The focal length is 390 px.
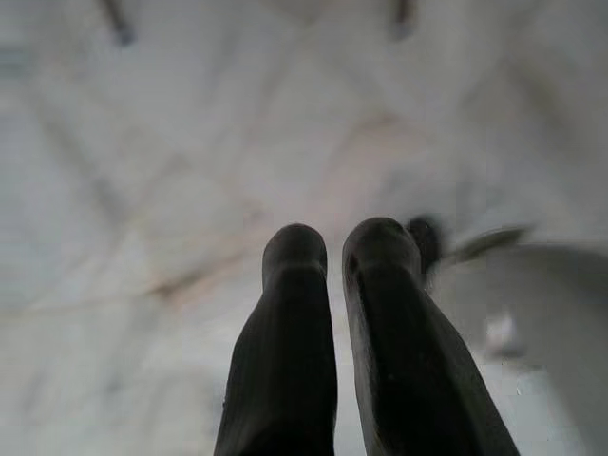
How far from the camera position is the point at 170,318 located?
2.199 ft

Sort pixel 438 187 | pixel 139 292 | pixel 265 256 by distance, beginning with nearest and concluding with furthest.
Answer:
1. pixel 265 256
2. pixel 438 187
3. pixel 139 292

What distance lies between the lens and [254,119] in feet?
2.051

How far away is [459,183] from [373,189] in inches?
4.95

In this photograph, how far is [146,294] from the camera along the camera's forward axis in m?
0.676

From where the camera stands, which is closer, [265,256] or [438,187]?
[265,256]

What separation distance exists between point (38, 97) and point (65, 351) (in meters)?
0.499

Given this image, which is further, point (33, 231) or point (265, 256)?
point (33, 231)

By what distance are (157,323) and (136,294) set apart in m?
0.062

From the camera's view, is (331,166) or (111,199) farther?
(111,199)

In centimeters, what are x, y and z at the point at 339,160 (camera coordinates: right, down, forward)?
(5.0, -10.4, 60.2)

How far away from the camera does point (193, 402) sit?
683 mm

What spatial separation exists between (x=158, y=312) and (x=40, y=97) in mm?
491

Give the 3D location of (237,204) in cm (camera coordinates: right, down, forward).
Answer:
(-11.4, -3.7, 63.1)

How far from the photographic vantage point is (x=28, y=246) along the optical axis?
75.7 centimetres

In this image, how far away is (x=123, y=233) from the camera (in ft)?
2.233

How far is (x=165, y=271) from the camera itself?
2.177 ft

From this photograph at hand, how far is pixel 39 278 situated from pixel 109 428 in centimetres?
32.0

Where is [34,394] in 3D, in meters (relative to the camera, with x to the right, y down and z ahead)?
(-0.543, 0.333, 0.770)

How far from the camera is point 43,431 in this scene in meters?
0.774

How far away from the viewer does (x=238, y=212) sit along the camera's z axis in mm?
631

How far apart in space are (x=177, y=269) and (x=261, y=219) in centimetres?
17.2

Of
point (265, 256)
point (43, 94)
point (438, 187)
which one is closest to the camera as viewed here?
point (265, 256)
